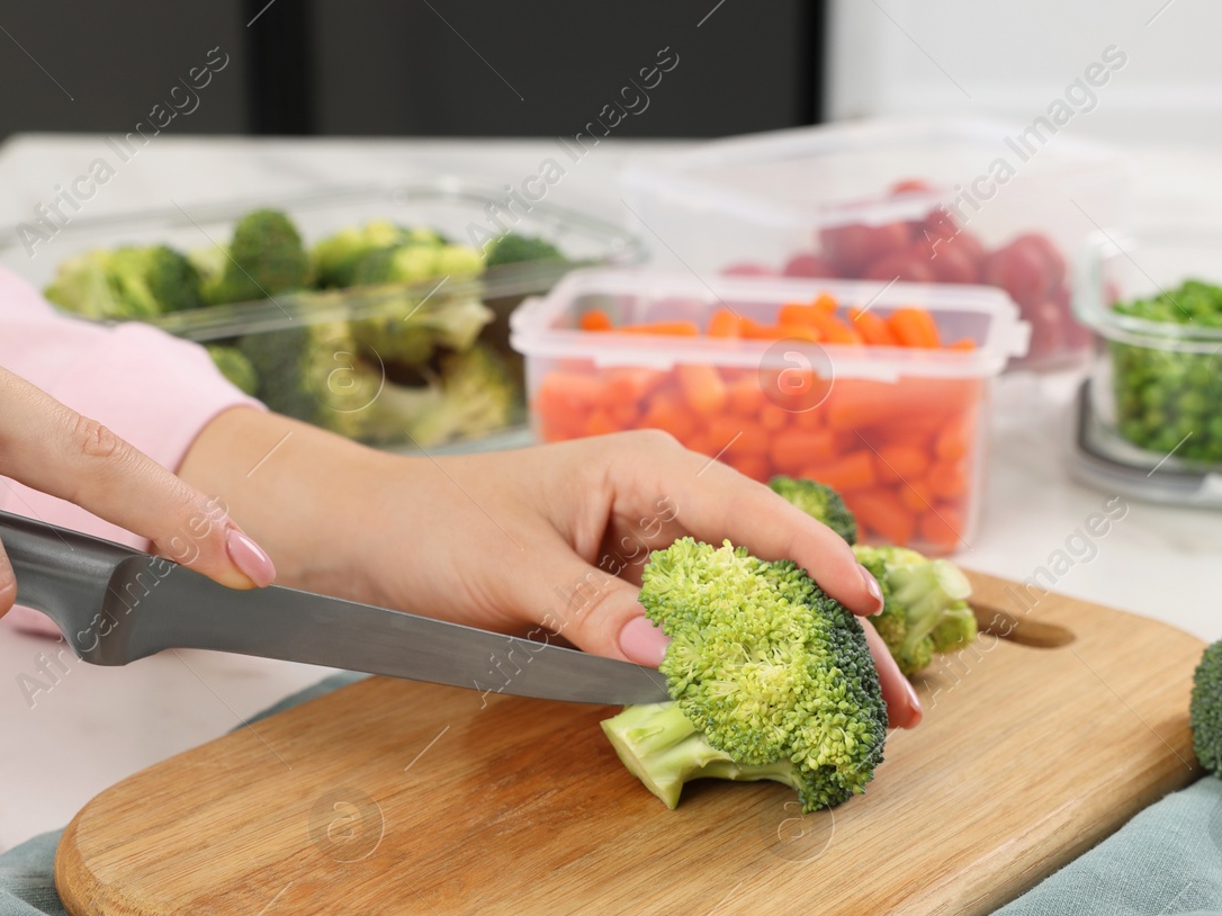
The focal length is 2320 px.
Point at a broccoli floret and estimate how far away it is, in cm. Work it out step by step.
Position in the image: (754, 679)
Endpoints: (643, 571), (862, 787)
Size in the image = √((862 − 643)² + (787 − 571)²) = 308 px
Real size ≈ 7.1 cm
Distance from the camera = focal length × real size ÷ size in the image = 2320 × 7.1 ÷ 308 = 53.5 cm
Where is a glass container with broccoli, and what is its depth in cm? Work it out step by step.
Position in the image: (333, 321)
Endpoints: (59, 270), (517, 360)
Size in the image = √((517 − 59)² + (360 − 270)²) = 467 px
Real size ≈ 14.7 cm
Distance from the camera = focal length × real size ÷ size in the image = 2320 × 14.7 ÷ 467 = 73.0 cm
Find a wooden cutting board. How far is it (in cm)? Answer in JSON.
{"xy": [598, 885], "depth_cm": 50.7}
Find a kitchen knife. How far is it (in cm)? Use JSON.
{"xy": [271, 623], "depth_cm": 52.4}
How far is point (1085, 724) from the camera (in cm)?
57.0
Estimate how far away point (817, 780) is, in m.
0.524
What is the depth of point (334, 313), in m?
0.716
